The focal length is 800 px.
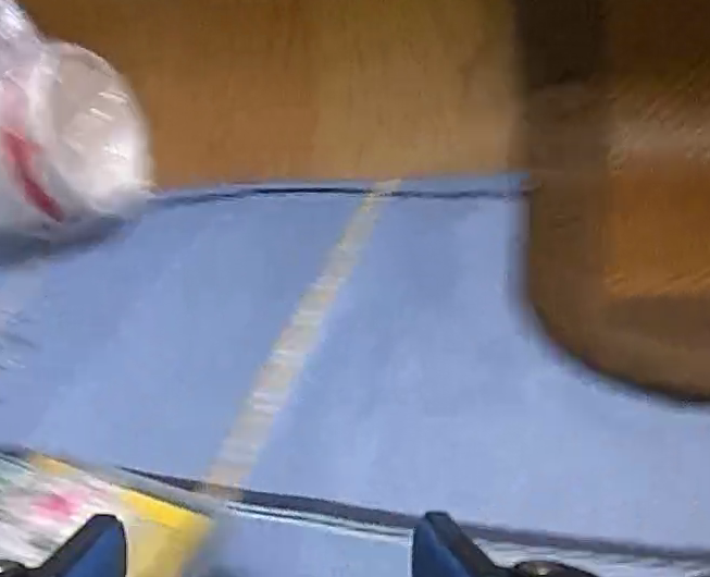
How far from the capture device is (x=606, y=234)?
25.1cm

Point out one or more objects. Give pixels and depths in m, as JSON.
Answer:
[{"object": "brown stool", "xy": [668, 74], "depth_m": 0.320}]

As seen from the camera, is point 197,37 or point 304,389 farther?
point 197,37

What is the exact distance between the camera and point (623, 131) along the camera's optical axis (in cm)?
29.6

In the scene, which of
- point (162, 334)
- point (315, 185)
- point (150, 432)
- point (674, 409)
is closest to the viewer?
point (674, 409)

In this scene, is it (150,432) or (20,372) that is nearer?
(150,432)

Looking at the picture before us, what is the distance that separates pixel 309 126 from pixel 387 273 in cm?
13.7

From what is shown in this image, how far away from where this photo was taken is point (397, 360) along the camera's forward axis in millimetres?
231

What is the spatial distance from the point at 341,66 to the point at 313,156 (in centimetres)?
6.6

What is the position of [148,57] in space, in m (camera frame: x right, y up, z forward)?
(-0.109, 0.126, 0.416)

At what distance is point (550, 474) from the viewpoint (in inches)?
7.38

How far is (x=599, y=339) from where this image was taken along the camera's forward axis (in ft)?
0.715

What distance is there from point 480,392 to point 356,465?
3.9cm

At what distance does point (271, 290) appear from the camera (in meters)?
0.273

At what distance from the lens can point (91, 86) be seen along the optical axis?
1.259 feet

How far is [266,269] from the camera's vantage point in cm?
28.3

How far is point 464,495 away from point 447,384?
0.038m

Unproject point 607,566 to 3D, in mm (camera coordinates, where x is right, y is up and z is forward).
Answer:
(56, -59, 164)
